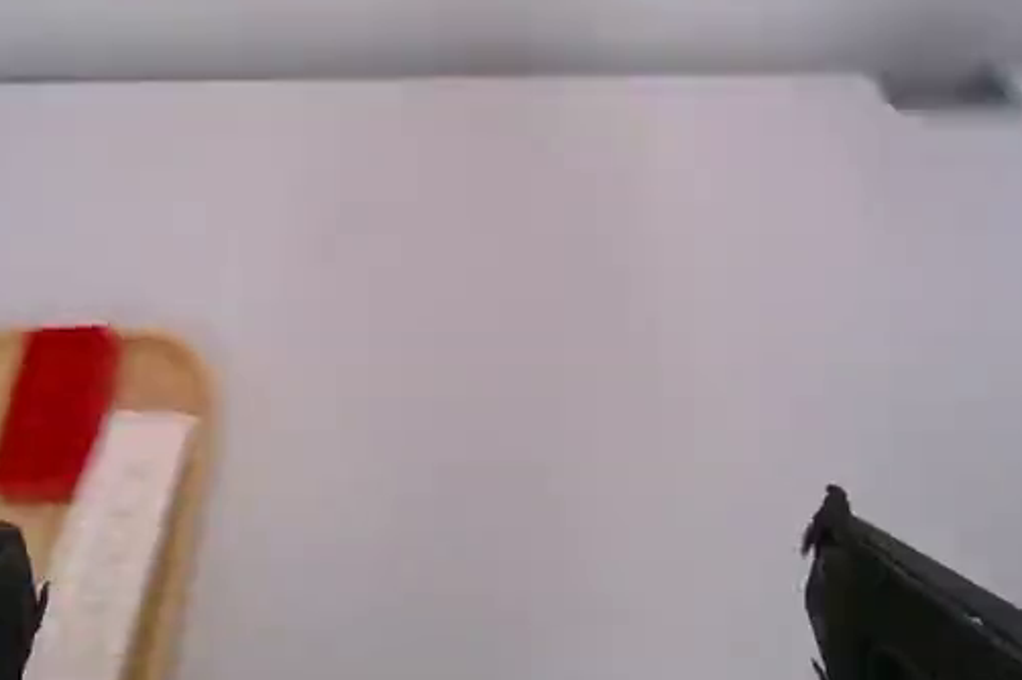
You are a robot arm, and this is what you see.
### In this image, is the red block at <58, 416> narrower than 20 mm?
no

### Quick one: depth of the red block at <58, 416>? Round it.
That's 0.29 m.

